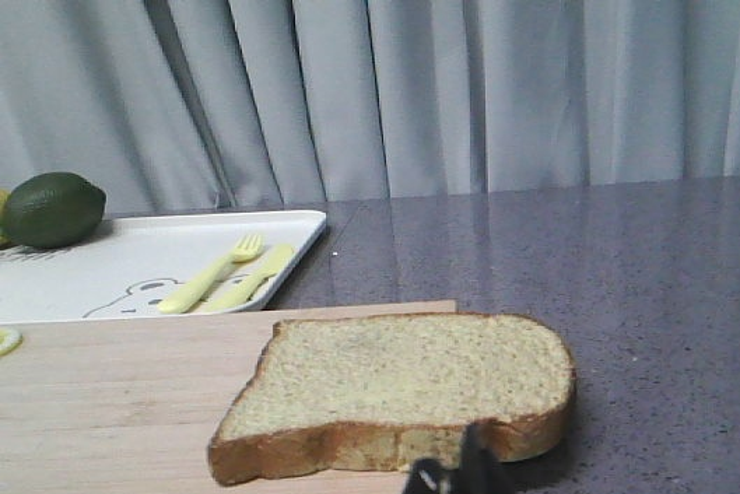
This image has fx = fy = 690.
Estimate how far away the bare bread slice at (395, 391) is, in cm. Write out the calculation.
Actual size ≈ 14.1 cm
Edges: (231, 404), (574, 378)
Size in the image = √((574 - 231)² + (404 - 378)²) = 344 px
Depth = focal length · actual size / size in the image = 690 · 14.1 / 344 = 28.3 cm
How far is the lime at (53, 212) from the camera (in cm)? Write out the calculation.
Actual size ≈ 6.7 cm
Edges: (53, 172), (53, 247)
Size in the image = 247 - 172 = 75 px
Depth = focal length · actual size / size in the image = 690 · 6.7 / 75 = 61.6 cm
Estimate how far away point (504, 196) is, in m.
0.74
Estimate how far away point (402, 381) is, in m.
0.29
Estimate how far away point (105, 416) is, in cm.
31.5
